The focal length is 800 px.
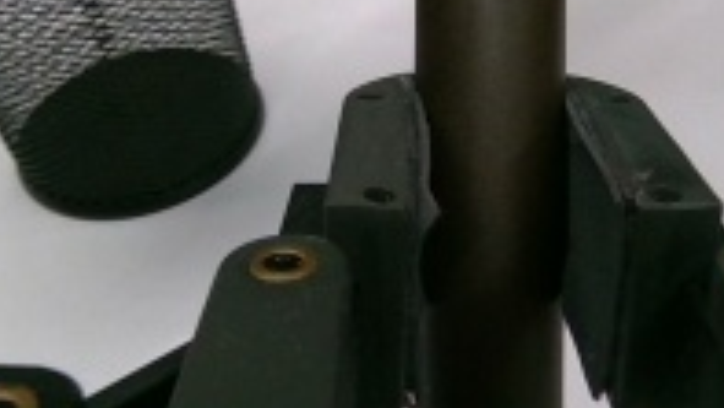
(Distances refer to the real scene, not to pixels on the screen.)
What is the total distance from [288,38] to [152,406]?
0.253m

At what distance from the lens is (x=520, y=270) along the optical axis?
9.1 centimetres

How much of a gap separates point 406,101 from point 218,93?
0.164m

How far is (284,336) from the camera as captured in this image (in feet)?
0.210

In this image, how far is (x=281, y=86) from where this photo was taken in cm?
29.0

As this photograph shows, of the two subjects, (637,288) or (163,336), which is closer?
(637,288)

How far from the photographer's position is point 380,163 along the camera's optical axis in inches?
3.16

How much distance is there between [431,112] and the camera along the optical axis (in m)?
0.089

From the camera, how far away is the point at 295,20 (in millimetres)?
319

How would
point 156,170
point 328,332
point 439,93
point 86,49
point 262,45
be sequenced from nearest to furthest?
point 328,332 < point 439,93 < point 86,49 < point 156,170 < point 262,45

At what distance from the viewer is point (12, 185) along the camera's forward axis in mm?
271

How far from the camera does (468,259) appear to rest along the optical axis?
9.1cm

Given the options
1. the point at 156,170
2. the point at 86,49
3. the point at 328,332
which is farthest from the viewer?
the point at 156,170

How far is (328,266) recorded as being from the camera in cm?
7.0

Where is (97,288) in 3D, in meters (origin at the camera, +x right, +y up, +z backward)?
(-0.074, -0.023, -0.236)

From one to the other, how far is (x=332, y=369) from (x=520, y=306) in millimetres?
37

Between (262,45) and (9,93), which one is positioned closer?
(9,93)

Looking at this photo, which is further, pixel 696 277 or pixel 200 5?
pixel 200 5

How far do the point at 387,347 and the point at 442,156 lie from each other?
2.3cm

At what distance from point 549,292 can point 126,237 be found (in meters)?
0.181

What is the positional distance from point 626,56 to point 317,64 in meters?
0.113

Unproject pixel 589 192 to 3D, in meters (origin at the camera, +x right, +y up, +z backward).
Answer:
(0.024, 0.001, -0.083)

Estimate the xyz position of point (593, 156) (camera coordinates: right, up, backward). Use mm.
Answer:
(24, 5, -82)
